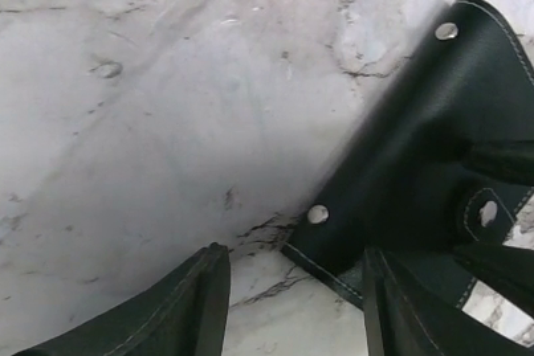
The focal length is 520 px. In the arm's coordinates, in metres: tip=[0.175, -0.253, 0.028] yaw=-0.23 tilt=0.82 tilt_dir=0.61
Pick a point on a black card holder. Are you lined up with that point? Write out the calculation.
Black card holder: pixel (447, 123)
Spot straight below the gripper: (264, 241)
Offset right in the image ≈ 0.058 m
Offset up in the image ≈ 0.034 m
Image right, in the arm's axes = (cos(yaw), sin(yaw)) = (cos(-0.23), sin(-0.23)) = (0.974, -0.228)
Image up, in the arm's axes = (-sin(yaw), cos(yaw)) = (0.228, 0.974)
Move = offset right × image right + offset up × image up = 0.058 × (0.974, -0.228) + 0.034 × (0.228, 0.974) = (0.064, 0.020) m
Target = tip + move = (0.175, -0.253) + (0.064, 0.020) = (0.239, -0.233) m
Distance to move = √(0.064² + 0.020²) = 0.067 m
Lined up (within 0.02 m)? 0.067 ≥ 0.02, so no
